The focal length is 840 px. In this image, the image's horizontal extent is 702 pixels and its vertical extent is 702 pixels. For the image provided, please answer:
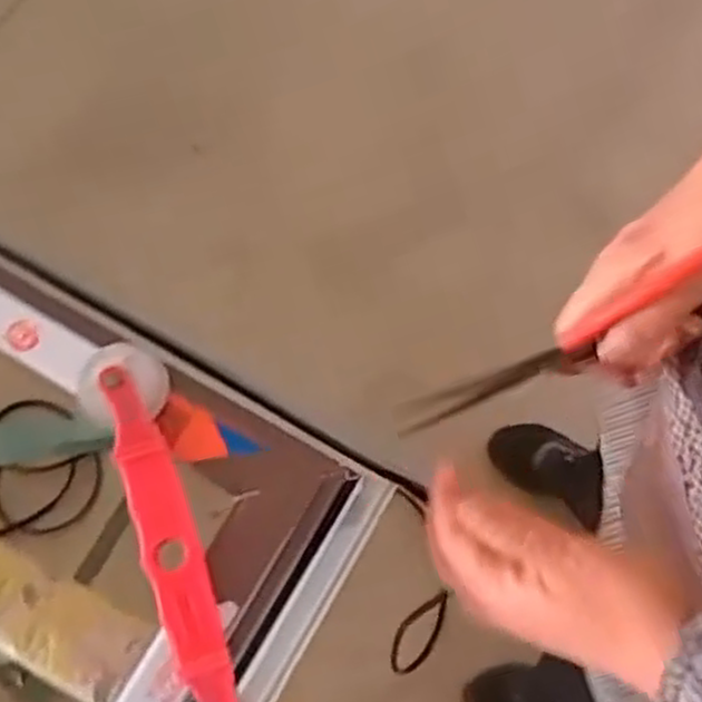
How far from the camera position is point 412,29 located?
2.575 ft

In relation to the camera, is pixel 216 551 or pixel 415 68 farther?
pixel 415 68

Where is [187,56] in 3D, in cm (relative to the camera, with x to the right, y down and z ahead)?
(-34.5, -62.0, 179.9)

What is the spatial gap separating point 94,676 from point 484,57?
2.103 feet

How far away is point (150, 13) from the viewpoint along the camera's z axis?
6.050 feet

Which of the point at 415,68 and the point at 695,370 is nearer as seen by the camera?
the point at 695,370

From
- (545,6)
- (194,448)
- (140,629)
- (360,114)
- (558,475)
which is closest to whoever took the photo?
(194,448)

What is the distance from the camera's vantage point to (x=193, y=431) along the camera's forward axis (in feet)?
1.394

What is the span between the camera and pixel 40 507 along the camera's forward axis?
134.0 cm

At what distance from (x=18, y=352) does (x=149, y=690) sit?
0.183 m

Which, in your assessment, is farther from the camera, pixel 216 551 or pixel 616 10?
pixel 616 10

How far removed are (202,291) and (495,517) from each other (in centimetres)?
124.2

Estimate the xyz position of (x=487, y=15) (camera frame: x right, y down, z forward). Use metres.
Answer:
(0.124, -0.304, 0.773)

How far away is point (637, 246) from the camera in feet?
1.223

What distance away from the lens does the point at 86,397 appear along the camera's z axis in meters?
0.410

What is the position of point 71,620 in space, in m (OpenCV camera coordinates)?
(-0.155, 0.150, 0.462)

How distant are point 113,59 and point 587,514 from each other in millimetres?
1258

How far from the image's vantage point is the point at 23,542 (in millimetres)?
1307

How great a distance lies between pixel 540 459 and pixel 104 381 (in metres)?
1.054

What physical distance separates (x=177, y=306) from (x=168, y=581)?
1181mm

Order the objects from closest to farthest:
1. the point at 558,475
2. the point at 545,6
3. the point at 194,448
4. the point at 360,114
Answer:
the point at 194,448 < the point at 545,6 < the point at 360,114 < the point at 558,475

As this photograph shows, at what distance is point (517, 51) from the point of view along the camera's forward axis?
0.806 m

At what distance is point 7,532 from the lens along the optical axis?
4.315ft
